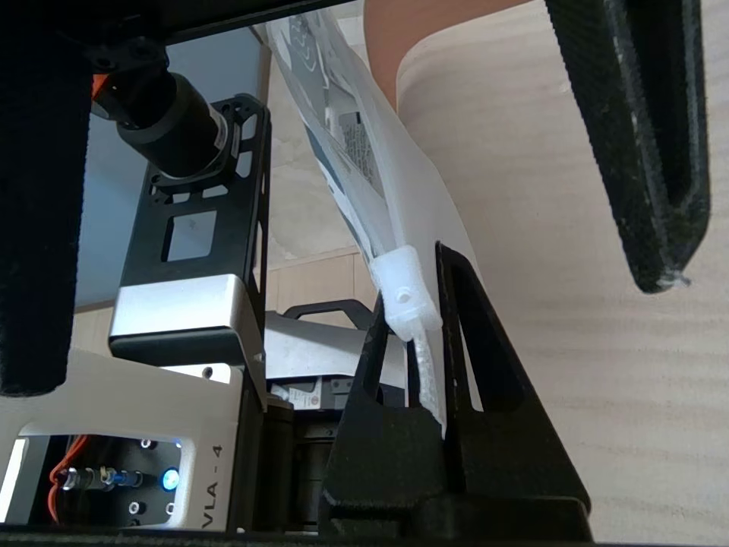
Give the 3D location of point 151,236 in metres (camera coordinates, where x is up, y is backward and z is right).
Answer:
(0.040, -0.537, -0.229)

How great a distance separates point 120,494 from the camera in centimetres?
44.8

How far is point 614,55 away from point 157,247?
527mm

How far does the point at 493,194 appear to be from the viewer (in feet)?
0.728

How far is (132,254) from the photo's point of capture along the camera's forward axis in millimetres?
533

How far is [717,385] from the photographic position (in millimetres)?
160

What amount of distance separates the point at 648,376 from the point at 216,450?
1.129 feet

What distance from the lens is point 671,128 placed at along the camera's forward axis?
66 millimetres

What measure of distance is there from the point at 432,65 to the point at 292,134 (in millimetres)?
1264

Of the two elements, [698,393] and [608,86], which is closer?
[608,86]

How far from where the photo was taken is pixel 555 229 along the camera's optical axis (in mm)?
204

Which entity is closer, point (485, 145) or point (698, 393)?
point (698, 393)

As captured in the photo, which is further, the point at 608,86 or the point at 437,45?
the point at 437,45

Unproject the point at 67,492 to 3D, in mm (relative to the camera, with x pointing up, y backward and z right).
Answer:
(-190, -431, -256)

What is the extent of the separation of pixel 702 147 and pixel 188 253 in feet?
1.660

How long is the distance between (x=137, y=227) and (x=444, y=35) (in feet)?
1.358

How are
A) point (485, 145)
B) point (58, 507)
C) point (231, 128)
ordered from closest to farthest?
point (485, 145) < point (58, 507) < point (231, 128)

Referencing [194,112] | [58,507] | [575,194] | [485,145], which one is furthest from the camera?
[194,112]

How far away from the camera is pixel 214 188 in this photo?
0.537 metres

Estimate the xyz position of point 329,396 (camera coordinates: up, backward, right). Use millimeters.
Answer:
(-206, -820, -57)

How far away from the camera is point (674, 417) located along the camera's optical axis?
0.162m

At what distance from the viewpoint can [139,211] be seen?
1.835ft
